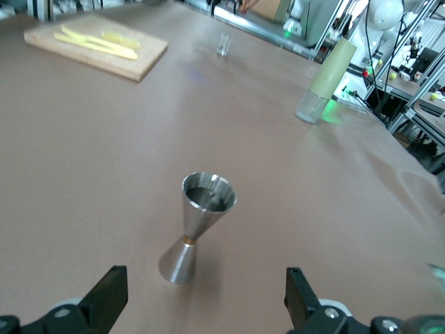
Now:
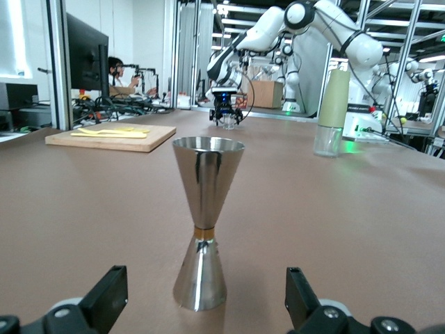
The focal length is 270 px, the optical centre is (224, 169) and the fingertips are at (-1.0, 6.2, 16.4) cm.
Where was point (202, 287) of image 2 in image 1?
[181, 271]
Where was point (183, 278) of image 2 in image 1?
[168, 263]
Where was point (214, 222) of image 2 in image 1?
[199, 237]
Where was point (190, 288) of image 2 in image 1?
[172, 268]
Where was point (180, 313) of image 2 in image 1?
[163, 284]
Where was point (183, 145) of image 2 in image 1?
[188, 189]
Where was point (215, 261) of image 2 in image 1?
[193, 256]
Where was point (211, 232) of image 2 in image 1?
[194, 242]
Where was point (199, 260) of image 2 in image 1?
[182, 255]
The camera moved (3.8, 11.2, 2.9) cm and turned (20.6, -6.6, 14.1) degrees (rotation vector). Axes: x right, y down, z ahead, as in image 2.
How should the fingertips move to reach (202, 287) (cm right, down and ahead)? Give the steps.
In image 1: (181, 271)
Lens distortion: small
With the camera's turn undone = (181, 271) rotated by (-20.6, 6.6, -14.1) degrees = (252, 410)
Disparity in y = 410 - 287 = 123 px
Pixels from centre = 410 - 169 = 241 px
Depth = (focal length · move down - pixels from centre · move ahead) / disparity = (270 · 11.2 - 241 · 2.9) / 123 = (3024 - 698.9) / 123 = 2325.1 / 123 = 18.9 cm
Right of the camera = (x - centre x) · depth / focal length = (202 - 224) · 18.9 / 270 = -1.5 cm
Down from the camera = (y - centre y) · depth / focal length = (287 - 169) · 18.9 / 270 = 8.3 cm
From the fingertips = (right, down, depth) - fingertips = (-1.5, 8.3, 18.9) - (-1.0, 6.2, 16.4) = (-0.5, 2.1, 2.5) cm
Between the fingers? no
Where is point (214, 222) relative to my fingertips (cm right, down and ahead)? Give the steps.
In image 1: (199, 237)
Lens distortion: small
With the camera's turn undone = (199, 237) rotated by (-20.6, 6.6, -14.1) degrees = (262, 356)
Disparity in y = 356 - 222 = 134 px
Pixels from centre = 356 - 169 = 187 px
Depth = (focal length · move down - pixels from centre · move ahead) / disparity = (270 · 11.2 - 187 · 2.9) / 134 = (3024 - 542.3) / 134 = 2481.7 / 134 = 18.5 cm
Right of the camera = (x - centre x) · depth / focal length = (214 - 224) · 18.5 / 270 = -0.7 cm
Down from the camera = (y - centre y) · depth / focal length = (222 - 169) · 18.5 / 270 = 3.6 cm
From the fingertips = (right, down, depth) - fingertips = (-0.7, 3.6, 18.5) - (-1.0, 6.2, 16.4) = (0.3, -2.6, 2.1) cm
Between the fingers? no
